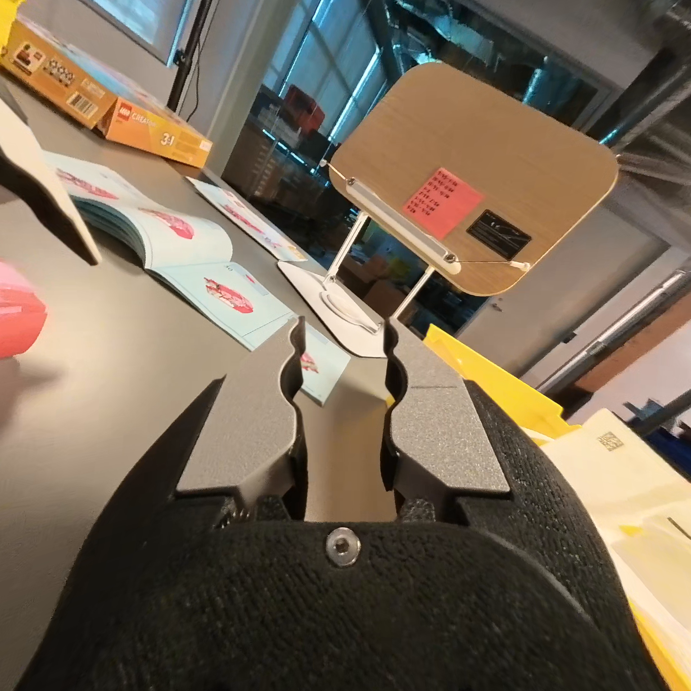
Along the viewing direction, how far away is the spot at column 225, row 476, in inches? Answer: 2.6 inches.
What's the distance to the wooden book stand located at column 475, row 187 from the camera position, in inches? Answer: 15.5 inches.
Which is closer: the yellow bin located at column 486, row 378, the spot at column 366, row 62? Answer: The yellow bin located at column 486, row 378.
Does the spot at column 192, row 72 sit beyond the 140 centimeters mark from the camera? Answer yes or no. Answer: Yes.
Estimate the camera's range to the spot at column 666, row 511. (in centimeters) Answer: 18.5 centimeters.
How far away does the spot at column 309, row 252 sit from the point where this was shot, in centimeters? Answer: 392.9 centimeters.
